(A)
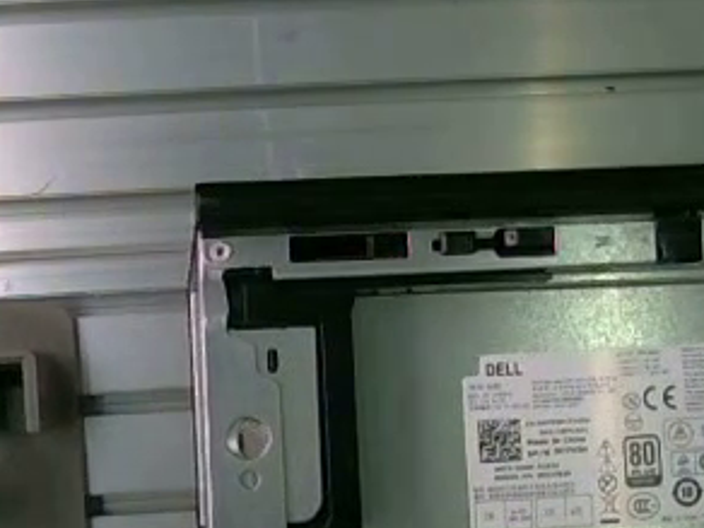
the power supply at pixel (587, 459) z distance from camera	23.2 cm.
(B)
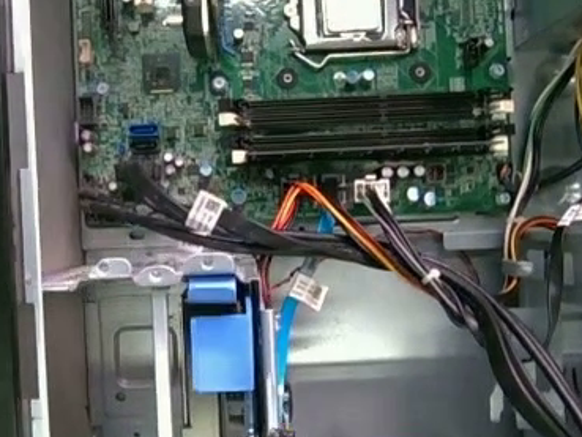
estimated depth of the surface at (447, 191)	36.4 cm.
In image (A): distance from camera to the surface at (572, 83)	41.6 cm.
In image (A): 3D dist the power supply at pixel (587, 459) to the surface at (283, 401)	7.5 cm.
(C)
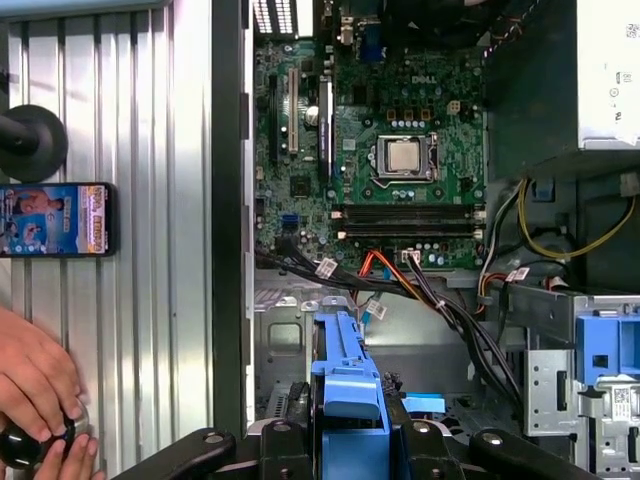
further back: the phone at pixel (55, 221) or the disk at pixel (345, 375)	The phone.
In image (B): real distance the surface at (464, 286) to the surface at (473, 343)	9.2 cm.
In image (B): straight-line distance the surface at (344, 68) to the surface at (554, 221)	13.7 cm.
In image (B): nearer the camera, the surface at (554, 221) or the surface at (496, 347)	The surface at (496, 347).
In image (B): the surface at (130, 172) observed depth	30.4 cm.
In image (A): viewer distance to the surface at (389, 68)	40.3 cm.
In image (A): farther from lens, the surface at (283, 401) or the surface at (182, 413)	The surface at (182, 413).
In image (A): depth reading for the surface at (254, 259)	21.4 cm.
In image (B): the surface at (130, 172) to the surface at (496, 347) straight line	18.6 cm.
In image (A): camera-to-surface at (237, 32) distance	39.3 cm.
